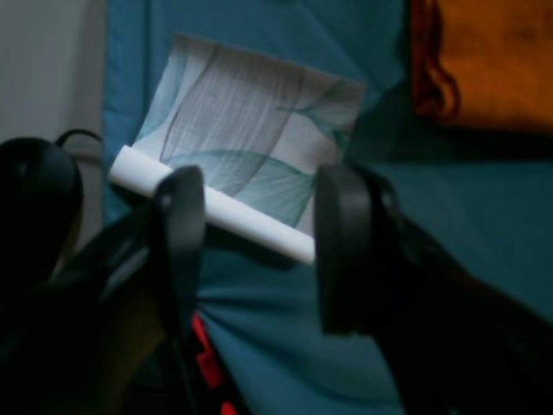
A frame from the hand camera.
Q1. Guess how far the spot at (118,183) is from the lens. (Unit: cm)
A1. 21.6 centimetres

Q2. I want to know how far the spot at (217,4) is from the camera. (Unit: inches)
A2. 9.6 inches

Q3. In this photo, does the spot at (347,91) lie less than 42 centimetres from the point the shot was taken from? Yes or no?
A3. yes

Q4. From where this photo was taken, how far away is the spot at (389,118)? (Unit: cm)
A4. 22.7 centimetres

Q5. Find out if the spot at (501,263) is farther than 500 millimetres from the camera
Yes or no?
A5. no

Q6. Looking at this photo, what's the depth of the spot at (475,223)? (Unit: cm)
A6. 21.6 centimetres

